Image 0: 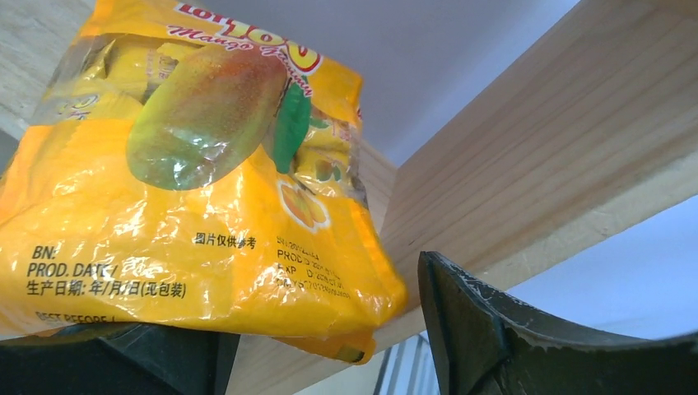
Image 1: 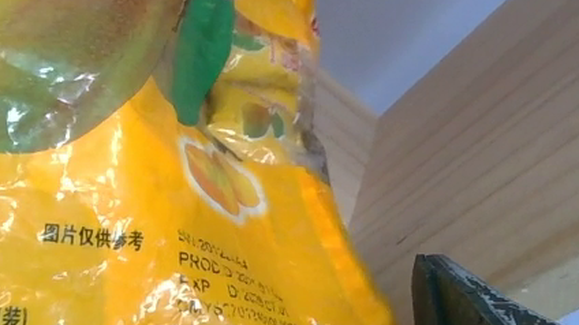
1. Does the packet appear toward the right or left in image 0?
Left
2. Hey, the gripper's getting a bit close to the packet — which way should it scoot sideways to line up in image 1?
Left
